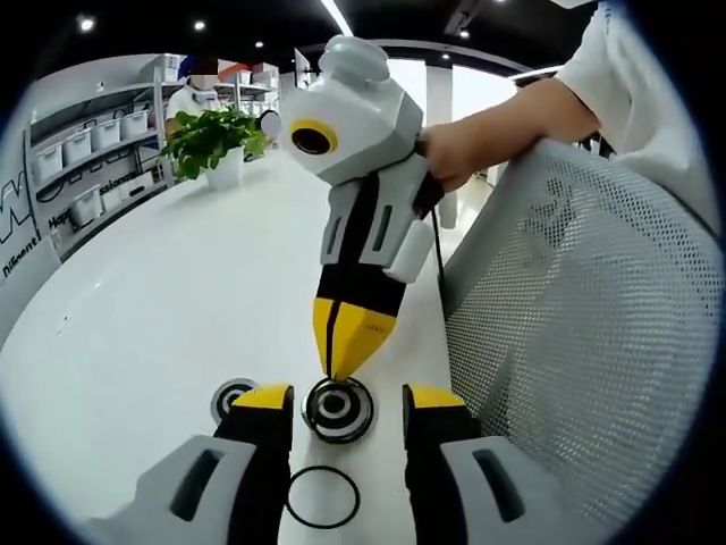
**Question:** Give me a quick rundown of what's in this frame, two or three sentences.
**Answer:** A wide fisheye view looks over a white table, with a gripper's yellow-tipped fingers at the bottom and a second yellow-tipped gripper device held by someone's hand reaching in from above. Round black-and-white ringed items and a thin black ring sit on the table, with a leafy potted plant further back. A grey mesh surface is on the right, and shelves of white bins and another person are in the background.

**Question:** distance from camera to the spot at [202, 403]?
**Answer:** The depth is 0.136 metres.

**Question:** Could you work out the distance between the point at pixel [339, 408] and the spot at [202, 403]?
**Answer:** About 0.110 metres apart.

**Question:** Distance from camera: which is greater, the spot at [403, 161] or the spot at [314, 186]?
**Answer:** The spot at [314, 186] is further away.

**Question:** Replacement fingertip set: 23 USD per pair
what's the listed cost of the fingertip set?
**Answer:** It costs 23 USD per pair.

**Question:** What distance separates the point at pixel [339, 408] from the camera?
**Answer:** It's about 0.128 metres away.

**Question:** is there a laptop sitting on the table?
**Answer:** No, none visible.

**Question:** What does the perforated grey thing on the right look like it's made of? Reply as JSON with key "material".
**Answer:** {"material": "mesh"}

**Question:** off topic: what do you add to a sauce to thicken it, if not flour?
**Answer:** A cornstarch slurry.

